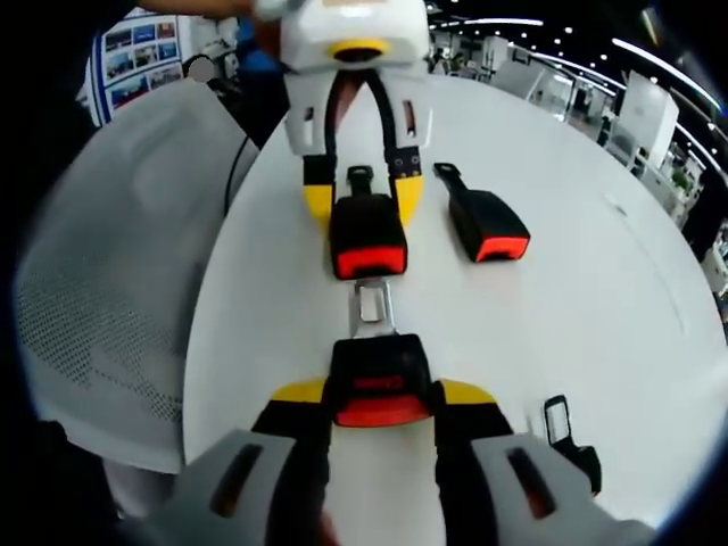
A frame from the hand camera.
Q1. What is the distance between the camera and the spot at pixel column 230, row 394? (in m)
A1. Roughly 0.119 m.

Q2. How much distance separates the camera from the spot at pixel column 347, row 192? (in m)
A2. Roughly 0.232 m.

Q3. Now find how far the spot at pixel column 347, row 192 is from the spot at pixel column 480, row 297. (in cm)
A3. Roughly 16.1 cm.

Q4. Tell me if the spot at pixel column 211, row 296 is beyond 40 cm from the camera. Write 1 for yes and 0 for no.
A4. 0

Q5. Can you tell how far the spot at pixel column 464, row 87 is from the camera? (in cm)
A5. Roughly 80.0 cm.

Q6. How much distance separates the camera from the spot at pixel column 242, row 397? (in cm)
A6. Roughly 11.9 cm.

